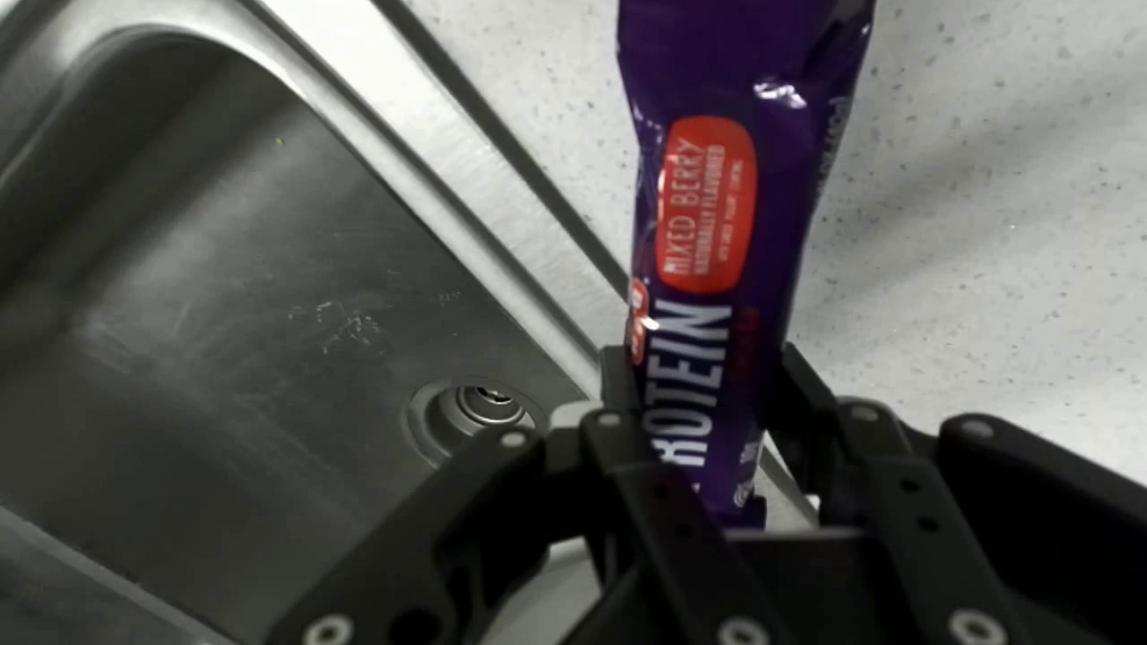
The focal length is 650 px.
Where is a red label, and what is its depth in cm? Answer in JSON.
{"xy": [706, 186], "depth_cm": 12.3}
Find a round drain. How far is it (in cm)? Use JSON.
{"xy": [455, 408], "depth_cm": 51.8}
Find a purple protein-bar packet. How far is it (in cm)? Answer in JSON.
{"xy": [738, 65], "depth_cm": 11.3}
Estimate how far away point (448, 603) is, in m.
0.083
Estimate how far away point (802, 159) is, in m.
0.119
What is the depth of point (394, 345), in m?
0.449
